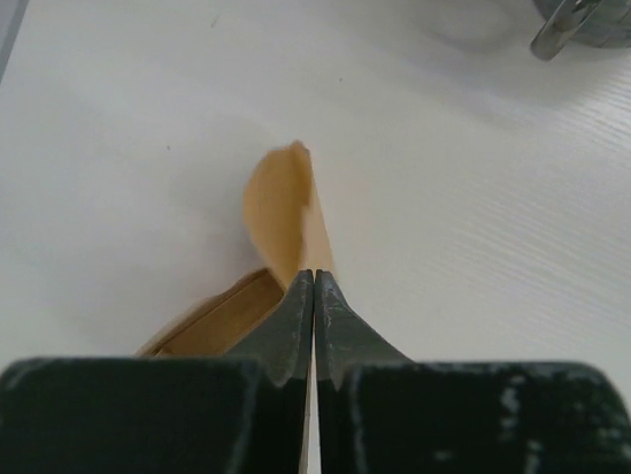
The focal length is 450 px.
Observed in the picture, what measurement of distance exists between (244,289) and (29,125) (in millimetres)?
263

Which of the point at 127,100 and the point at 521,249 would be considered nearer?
the point at 521,249

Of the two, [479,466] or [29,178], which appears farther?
[29,178]

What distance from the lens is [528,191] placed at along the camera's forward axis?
305 millimetres

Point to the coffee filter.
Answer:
(284,204)

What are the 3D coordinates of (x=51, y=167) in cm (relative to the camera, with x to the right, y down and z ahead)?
(-23.2, -6.1, 39.2)

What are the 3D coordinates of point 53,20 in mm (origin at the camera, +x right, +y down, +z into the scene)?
(-226, -187, 382)

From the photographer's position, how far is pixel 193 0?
352 mm

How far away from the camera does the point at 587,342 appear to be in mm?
304

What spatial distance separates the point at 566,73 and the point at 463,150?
82 mm

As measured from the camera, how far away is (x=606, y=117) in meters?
0.291

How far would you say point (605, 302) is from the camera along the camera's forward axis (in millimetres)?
299

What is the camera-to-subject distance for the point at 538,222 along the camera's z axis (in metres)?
0.305

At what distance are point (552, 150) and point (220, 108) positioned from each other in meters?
0.245

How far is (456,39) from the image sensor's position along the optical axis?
30.9 centimetres

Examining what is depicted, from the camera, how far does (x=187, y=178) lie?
36.3cm

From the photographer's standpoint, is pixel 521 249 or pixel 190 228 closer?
pixel 521 249

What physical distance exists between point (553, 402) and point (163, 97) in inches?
14.99
